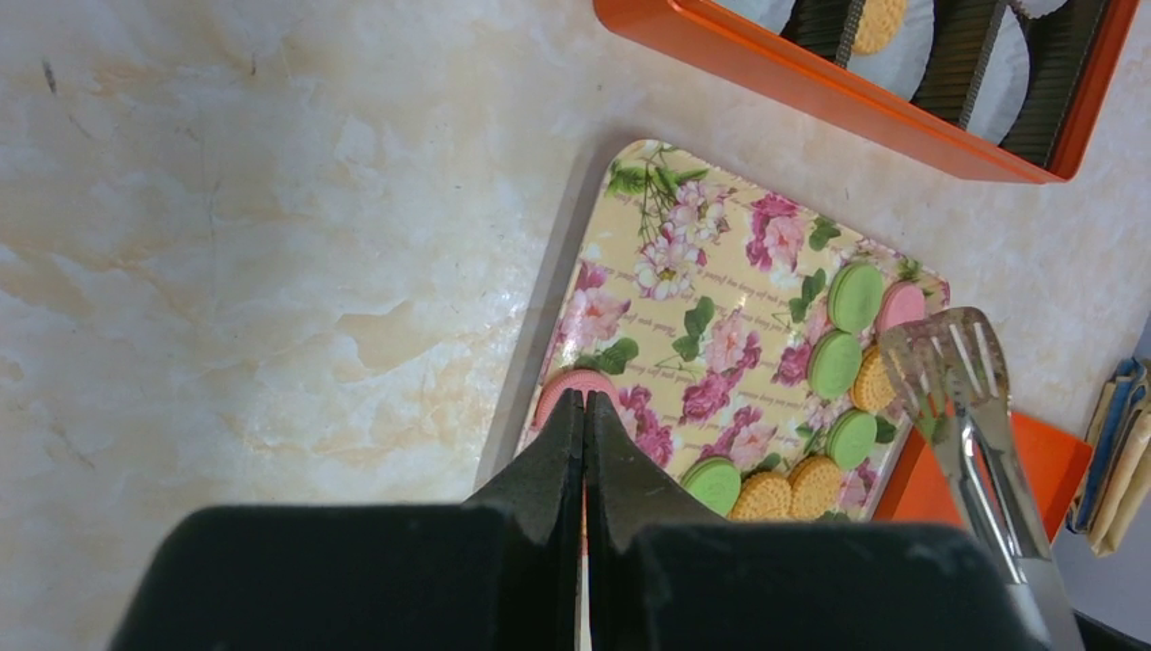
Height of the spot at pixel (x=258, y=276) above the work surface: 0.00 m
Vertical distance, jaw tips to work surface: 0.13 m
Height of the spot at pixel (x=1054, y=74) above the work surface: 0.03 m
